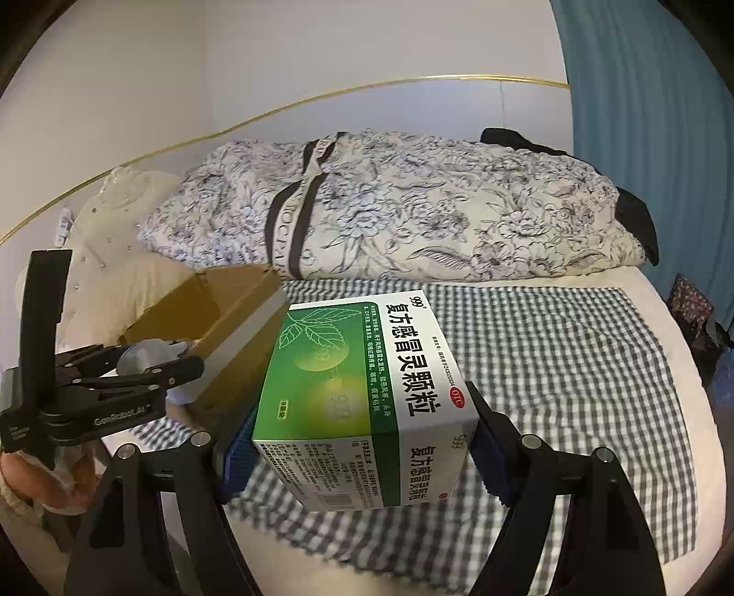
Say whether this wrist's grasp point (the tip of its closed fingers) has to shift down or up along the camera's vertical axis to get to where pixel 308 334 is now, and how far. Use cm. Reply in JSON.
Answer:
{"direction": "up", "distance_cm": 2.5}

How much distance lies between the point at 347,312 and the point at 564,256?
1.966ft

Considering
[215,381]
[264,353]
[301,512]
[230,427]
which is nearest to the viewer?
[230,427]

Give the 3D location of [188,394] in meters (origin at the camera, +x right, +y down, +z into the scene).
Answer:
(-0.217, 0.105, 0.284)

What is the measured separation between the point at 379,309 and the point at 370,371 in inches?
1.63

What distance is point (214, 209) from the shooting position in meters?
0.833

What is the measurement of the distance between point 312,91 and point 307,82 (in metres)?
0.067

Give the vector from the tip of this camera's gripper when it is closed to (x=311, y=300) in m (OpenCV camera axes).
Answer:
(-0.123, -0.054, 0.486)

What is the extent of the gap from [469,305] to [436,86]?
3.523 ft

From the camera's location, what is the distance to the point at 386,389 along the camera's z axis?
0.308ft

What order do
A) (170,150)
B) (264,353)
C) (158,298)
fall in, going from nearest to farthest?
(264,353) < (158,298) < (170,150)

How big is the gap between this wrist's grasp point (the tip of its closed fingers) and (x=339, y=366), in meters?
0.030

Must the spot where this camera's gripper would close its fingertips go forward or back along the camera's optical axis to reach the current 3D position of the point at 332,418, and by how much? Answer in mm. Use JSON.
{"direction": "back", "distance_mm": 43}

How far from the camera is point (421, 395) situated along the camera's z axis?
0.296 feet

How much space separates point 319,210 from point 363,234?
0.159m

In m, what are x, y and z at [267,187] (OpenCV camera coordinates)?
(-0.286, -0.350, 0.732)

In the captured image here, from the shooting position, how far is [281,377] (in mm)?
104

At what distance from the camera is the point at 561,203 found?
54.3 cm

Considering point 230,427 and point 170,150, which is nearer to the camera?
point 230,427

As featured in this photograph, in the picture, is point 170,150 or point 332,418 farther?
point 170,150

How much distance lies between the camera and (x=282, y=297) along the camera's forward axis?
1.593 ft

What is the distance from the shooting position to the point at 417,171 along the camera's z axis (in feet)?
2.241

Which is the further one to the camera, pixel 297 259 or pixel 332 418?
pixel 297 259

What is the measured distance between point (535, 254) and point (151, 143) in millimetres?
1878

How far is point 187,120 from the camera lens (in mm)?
1229

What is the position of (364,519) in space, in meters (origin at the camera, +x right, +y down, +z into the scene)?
(-0.003, 0.223, 0.239)

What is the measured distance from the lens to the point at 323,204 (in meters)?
0.702
